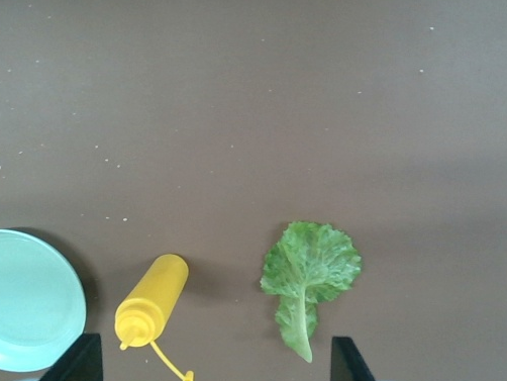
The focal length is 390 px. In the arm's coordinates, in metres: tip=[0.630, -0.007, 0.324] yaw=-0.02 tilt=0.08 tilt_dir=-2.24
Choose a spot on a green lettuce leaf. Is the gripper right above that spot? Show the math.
Green lettuce leaf: at (314, 264)
Going straight down, the gripper lands at: (247, 203)
Offset right in the picture ~ 0.081 m
Offset up in the picture ~ -0.072 m
Picture right, in the arm's axes = (cos(yaw), sin(yaw)) = (cos(-0.02), sin(-0.02)) = (1.000, -0.020)
Picture up, in the arm's axes = (-sin(yaw), cos(yaw)) = (0.020, 1.000)
Move = offset right * picture right + offset up * picture up = 0.081 * (1.000, -0.020) + (-0.072) * (0.020, 1.000) = (0.080, -0.074) m
Goal = tip + move = (0.630, -0.007) + (0.080, -0.074) = (0.710, -0.081) m
Length of the move = sqrt(0.080**2 + (-0.074)**2) = 0.109 m
Lined up (within 0.02 m)? 0.109 >= 0.02, so no
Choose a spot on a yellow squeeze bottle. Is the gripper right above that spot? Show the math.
Yellow squeeze bottle: at (143, 312)
Going straight down, the gripper lands at: (247, 203)
Offset right in the picture ~ -0.090 m
Offset up in the picture ~ -0.074 m
Picture right, in the arm's axes = (cos(yaw), sin(yaw)) = (cos(-0.02), sin(-0.02)) = (1.000, -0.020)
Picture up, in the arm's axes = (-sin(yaw), cos(yaw)) = (0.020, 1.000)
Move = offset right * picture right + offset up * picture up = -0.090 * (1.000, -0.020) + (-0.074) * (0.020, 1.000) = (-0.091, -0.072) m
Goal = tip + move = (0.630, -0.007) + (-0.091, -0.072) = (0.539, -0.079) m
Length of the move = sqrt((-0.091)**2 + (-0.072)**2) = 0.116 m
Lined up (within 0.02 m)? 0.116 >= 0.02, so no
